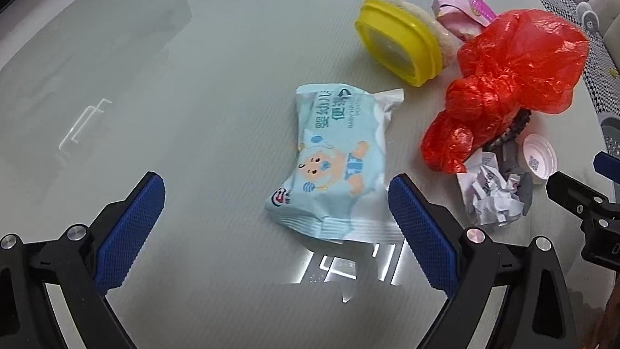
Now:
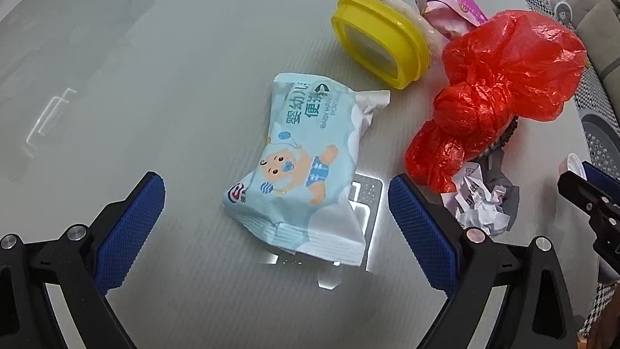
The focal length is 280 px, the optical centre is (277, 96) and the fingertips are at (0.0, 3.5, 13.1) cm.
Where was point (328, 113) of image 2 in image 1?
[353, 114]
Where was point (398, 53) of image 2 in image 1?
[413, 52]
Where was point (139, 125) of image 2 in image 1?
[172, 131]
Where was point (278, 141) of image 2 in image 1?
[312, 145]
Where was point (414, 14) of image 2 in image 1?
[428, 18]
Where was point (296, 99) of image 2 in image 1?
[322, 106]
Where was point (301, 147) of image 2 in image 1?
[333, 147]
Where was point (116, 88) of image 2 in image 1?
[151, 97]
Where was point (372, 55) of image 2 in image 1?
[392, 56]
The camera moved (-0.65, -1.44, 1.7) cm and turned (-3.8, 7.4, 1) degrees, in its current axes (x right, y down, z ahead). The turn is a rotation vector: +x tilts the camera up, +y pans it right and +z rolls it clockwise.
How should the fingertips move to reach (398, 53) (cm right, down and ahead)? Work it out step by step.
In image 1: (413, 52)
Lens distortion: too large to triangulate
Estimated depth ≈ 14.7 cm
Right of the camera ≈ 6.8 cm
Down from the camera ≈ -2.4 cm
From the fingertips = (right, down, depth) − fingertips = (6.8, -2.4, 14.7) − (0.0, 3.5, 13.1) = (6.8, -5.9, 1.6) cm
If I closed now, would that point be between the fingertips? no
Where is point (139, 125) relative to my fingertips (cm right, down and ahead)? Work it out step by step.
In image 1: (172, 131)
Lens distortion: too large to triangulate
Estimated depth ≈ 17.7 cm
Right of the camera ≈ -9.6 cm
Down from the camera ≈ 2.0 cm
From the fingertips = (right, down, depth) − fingertips = (-9.6, 2.0, 17.7) − (0.0, 3.5, 13.1) = (-9.6, -1.5, 4.6) cm
If I closed now, would that point be between the fingertips? no
